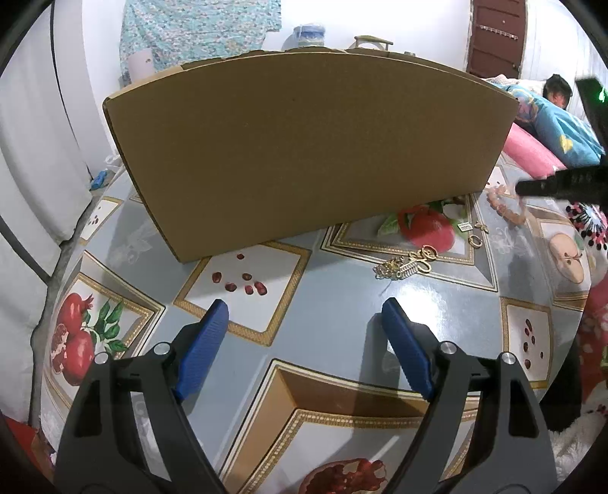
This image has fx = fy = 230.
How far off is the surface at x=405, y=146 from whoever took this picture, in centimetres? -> The distance between the lens and the surface at x=405, y=146 is 12.5 centimetres.
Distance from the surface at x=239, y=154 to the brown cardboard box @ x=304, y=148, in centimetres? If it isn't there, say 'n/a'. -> As the crow flies, the brown cardboard box @ x=304, y=148 to the surface at x=239, y=154 is 3.2 centimetres.
